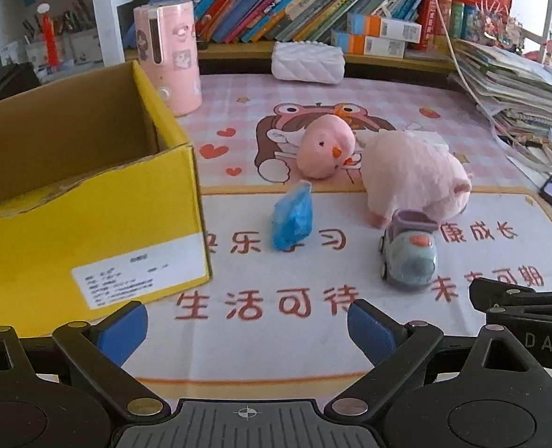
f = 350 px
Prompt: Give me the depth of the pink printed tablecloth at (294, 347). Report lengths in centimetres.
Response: Looks like 21.8 centimetres.

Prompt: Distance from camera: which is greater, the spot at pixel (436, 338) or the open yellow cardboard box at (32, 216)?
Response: The farther one is the open yellow cardboard box at (32, 216).

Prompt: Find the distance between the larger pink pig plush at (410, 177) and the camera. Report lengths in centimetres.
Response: I'd estimate 27.2 centimetres.

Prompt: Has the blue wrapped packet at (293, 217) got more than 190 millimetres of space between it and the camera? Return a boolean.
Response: True

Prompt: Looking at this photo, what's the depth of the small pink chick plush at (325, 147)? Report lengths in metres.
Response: Roughly 0.331 metres from the viewpoint.

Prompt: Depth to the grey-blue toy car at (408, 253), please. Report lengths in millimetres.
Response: Looks like 237 millimetres.

